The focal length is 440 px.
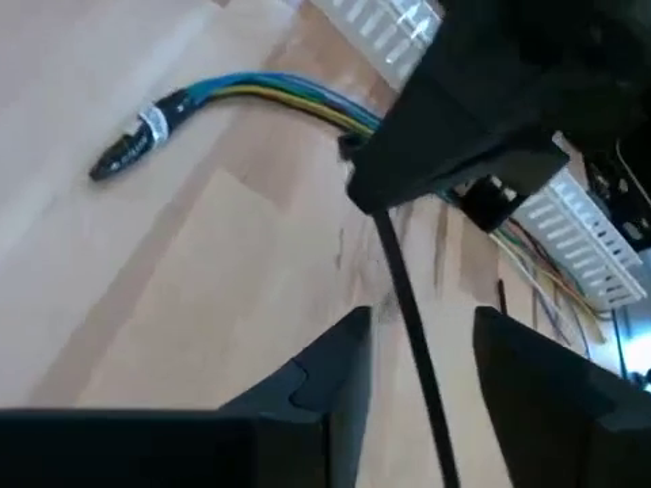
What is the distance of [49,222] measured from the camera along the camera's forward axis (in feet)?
0.585

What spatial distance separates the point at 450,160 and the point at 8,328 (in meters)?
0.156

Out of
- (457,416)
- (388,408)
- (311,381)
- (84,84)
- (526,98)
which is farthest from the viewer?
(457,416)

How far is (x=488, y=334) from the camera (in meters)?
0.087

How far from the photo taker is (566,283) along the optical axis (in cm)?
40.5

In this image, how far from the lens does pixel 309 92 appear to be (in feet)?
0.957

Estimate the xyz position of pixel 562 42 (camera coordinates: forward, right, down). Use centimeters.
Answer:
(11.6, 6.6, -5.6)

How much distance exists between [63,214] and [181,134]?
70 mm

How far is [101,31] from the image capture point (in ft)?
0.739

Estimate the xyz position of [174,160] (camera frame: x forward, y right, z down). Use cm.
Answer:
(22.0, -7.2, -4.0)

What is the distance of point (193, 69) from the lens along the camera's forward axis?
250 millimetres

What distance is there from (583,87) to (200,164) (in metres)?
0.174

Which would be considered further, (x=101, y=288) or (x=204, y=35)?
(x=204, y=35)

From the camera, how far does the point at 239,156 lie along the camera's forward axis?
244 millimetres

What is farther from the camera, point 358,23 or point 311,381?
point 358,23

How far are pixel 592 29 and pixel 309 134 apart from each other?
19.1 centimetres

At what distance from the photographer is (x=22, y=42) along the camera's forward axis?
7.88 inches

